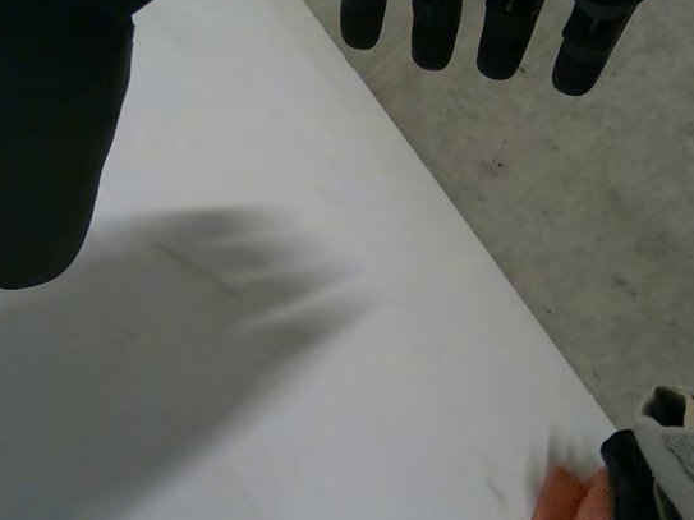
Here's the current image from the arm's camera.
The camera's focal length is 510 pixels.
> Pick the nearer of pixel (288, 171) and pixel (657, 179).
Pixel (288, 171).
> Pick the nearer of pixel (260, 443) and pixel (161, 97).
Pixel (260, 443).
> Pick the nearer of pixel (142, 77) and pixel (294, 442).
Pixel (294, 442).
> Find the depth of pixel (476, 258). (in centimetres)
Approx. 58.9 cm.
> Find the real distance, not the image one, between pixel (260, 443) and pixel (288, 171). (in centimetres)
Approx. 19.3 cm.
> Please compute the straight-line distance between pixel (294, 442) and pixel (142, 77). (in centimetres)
Approx. 20.5 cm.
